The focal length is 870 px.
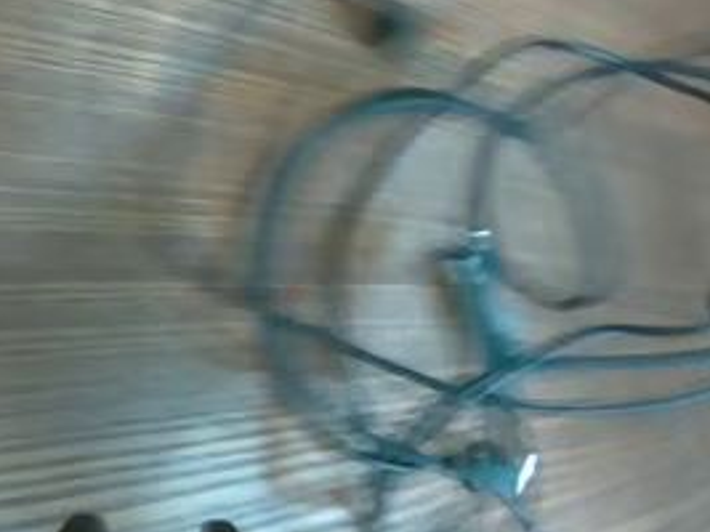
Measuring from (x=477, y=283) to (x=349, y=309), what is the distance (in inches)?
3.16

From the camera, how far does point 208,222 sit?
10.20 inches

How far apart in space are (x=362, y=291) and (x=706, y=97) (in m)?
0.295

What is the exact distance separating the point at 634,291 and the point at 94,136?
352 mm

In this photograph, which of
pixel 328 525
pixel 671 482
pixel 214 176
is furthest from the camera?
pixel 671 482

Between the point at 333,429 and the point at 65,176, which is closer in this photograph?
the point at 65,176

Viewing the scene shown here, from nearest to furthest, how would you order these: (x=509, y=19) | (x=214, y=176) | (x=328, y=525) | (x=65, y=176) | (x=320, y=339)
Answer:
(x=65, y=176)
(x=214, y=176)
(x=320, y=339)
(x=328, y=525)
(x=509, y=19)

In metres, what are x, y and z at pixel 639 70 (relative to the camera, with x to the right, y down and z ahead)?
(0.134, -0.096, 0.460)

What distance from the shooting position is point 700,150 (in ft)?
1.749

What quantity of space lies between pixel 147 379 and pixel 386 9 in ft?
0.499

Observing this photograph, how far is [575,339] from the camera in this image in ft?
1.504

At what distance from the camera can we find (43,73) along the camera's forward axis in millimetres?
207

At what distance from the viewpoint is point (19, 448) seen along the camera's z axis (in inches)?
8.66

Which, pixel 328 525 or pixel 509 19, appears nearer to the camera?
pixel 328 525

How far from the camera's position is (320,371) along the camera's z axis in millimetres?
311

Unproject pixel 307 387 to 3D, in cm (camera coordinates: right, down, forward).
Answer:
(-1.8, 4.2, 30.7)

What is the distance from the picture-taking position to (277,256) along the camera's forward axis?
285 millimetres

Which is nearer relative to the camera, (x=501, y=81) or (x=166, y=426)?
(x=166, y=426)

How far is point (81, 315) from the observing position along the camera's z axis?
0.228 m

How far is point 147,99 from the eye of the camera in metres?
0.234

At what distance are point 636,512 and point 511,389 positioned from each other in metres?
0.188

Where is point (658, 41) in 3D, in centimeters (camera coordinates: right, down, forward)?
(14.6, -11.2, 46.9)
